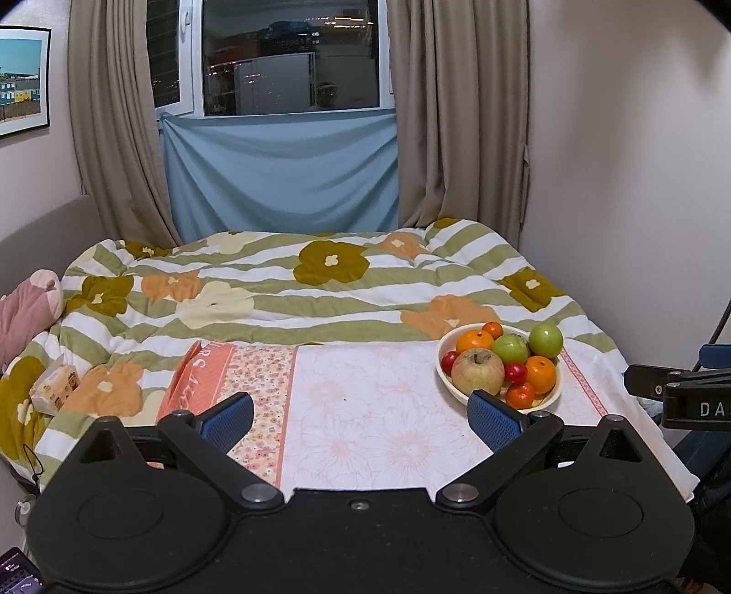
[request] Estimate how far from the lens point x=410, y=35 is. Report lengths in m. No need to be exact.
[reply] About 1.04 metres.
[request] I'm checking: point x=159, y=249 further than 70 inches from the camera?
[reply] No.
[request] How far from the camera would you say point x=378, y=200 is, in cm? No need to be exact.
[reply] About 166 centimetres.
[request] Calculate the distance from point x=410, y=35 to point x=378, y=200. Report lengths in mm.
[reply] About 852 millimetres.
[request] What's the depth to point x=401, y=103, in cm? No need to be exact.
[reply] About 124 centimetres.
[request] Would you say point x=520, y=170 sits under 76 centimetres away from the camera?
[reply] No.
